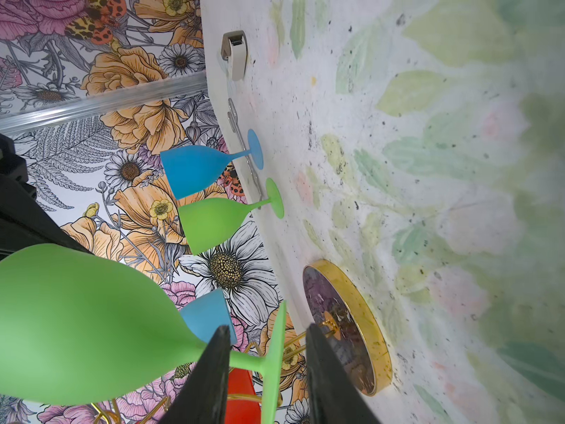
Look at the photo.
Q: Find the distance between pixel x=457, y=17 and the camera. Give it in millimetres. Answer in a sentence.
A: The camera sees pixel x=457, y=17 at a depth of 107 millimetres.
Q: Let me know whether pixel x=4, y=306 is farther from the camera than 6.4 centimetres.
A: yep
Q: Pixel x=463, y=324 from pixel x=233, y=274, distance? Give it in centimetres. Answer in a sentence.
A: Going straight from pixel x=463, y=324 to pixel x=233, y=274 covers 60.7 centimetres.
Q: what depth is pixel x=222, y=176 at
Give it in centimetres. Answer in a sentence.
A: Measured from the camera, pixel x=222, y=176 is 74.8 centimetres away.
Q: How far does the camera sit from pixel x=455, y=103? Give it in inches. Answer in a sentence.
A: The estimated depth of pixel x=455, y=103 from the camera is 4.7 inches.
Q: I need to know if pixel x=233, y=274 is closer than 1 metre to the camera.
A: yep
